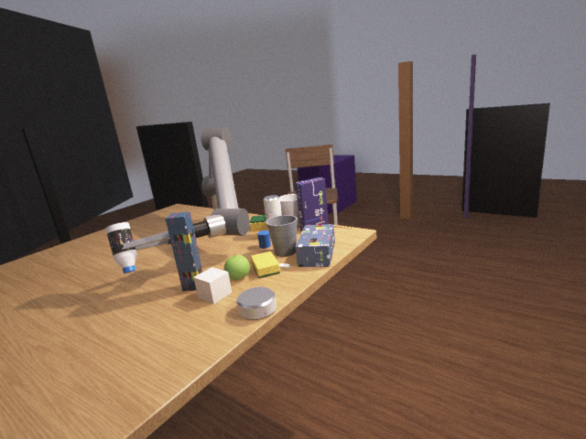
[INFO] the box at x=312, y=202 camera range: 117 cm
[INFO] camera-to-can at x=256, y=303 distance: 75 cm
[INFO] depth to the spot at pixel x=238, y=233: 102 cm
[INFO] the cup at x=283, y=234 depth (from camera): 100 cm
